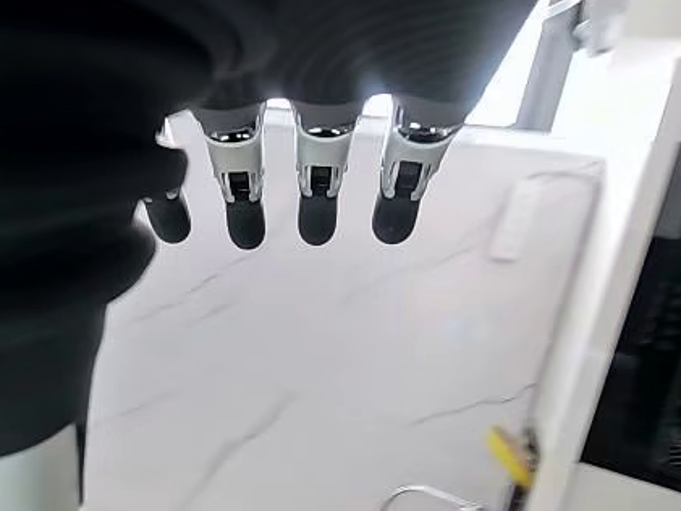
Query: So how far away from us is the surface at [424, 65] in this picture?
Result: Around 87 millimeters.
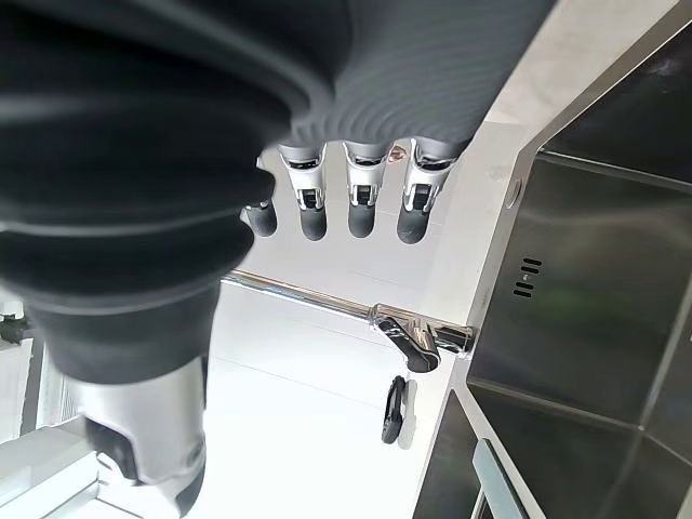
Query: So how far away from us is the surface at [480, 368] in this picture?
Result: Around 416 millimeters.
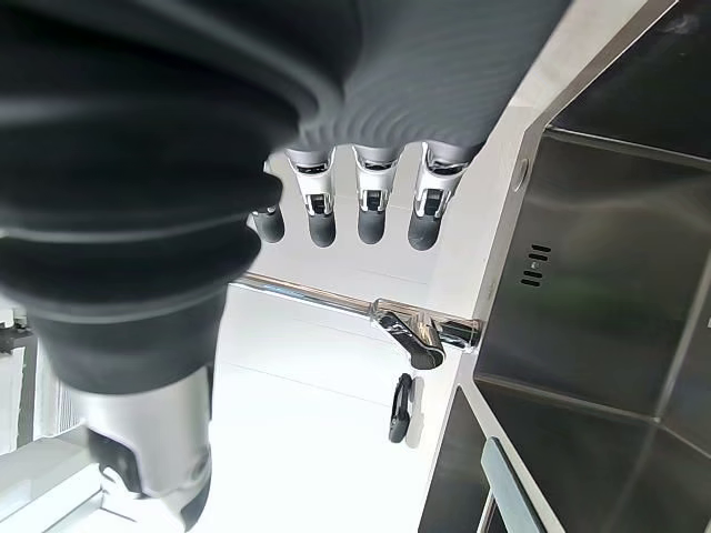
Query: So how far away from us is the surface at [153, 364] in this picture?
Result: Around 58 millimeters.
